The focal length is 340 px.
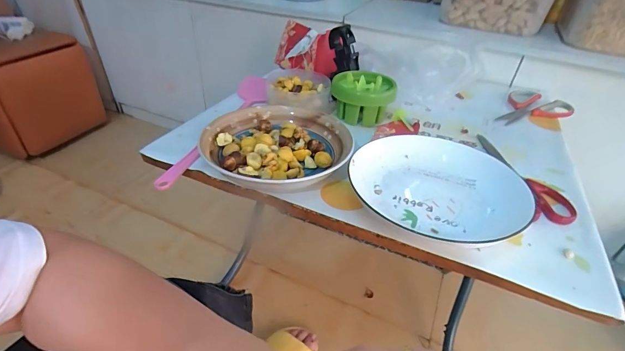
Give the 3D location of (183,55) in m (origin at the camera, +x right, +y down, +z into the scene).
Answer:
(-0.456, -0.424, 1.190)

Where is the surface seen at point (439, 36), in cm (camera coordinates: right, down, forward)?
(26.3, -28.7, 70.2)

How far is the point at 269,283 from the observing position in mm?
876

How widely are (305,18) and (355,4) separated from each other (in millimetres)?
177

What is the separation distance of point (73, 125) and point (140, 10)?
1.734 ft

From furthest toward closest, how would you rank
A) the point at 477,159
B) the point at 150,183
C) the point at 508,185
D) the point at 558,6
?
the point at 150,183 > the point at 558,6 > the point at 477,159 > the point at 508,185

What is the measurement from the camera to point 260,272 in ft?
2.89

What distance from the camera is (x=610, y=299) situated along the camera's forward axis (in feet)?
1.01

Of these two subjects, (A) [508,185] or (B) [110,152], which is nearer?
(A) [508,185]

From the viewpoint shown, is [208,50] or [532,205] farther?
[208,50]

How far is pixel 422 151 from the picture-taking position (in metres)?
0.47

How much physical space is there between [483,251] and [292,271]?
0.63 meters

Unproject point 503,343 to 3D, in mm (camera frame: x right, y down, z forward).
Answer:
(412, 362, 740)

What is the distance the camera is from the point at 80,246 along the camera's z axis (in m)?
0.28

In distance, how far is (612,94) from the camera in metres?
0.69

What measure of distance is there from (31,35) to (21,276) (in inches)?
50.47

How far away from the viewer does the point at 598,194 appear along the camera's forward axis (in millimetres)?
828

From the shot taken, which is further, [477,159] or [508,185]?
[477,159]

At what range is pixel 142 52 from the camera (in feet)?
3.96

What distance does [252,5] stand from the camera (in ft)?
2.93

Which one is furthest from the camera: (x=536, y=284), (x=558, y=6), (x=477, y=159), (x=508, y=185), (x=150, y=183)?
(x=150, y=183)

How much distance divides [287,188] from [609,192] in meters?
0.84

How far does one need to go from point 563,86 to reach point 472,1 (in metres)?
0.26
